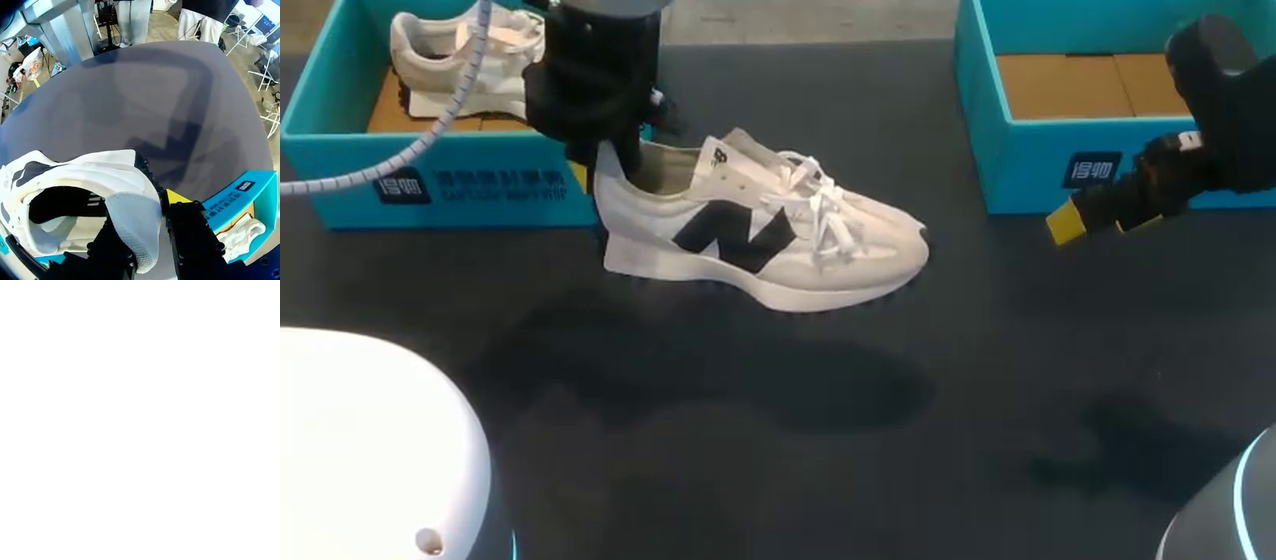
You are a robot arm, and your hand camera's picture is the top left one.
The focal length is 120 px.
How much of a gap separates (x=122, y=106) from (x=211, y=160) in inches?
12.72

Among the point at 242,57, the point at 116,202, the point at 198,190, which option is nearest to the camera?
the point at 116,202

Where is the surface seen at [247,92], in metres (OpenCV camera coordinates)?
(0.505, -0.239, 0.390)

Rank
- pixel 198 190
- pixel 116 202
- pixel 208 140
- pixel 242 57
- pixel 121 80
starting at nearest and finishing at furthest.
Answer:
1. pixel 116 202
2. pixel 198 190
3. pixel 208 140
4. pixel 121 80
5. pixel 242 57

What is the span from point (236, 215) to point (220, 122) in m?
0.308

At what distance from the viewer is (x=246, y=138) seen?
1.154ft

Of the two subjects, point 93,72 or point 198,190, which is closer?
point 198,190

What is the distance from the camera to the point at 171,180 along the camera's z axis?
1.071 feet

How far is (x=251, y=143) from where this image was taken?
34.9 centimetres

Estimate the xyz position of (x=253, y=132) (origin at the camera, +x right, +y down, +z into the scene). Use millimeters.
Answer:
(475, -36, 357)

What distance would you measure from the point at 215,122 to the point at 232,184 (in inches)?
8.89

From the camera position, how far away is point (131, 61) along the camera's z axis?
0.389 metres

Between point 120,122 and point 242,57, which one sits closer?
point 120,122

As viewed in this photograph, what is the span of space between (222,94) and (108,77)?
42.4 centimetres

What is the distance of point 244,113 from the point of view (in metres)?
0.369

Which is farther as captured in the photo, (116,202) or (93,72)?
(93,72)

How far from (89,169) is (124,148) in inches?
9.78

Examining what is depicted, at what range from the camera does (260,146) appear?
0.348 metres

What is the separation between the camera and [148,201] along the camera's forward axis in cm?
8.3

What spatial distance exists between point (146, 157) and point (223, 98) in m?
0.370

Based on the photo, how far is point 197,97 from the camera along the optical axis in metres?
0.371

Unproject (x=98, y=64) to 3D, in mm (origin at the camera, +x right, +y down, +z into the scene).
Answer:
(-166, -286, 387)

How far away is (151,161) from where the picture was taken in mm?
335
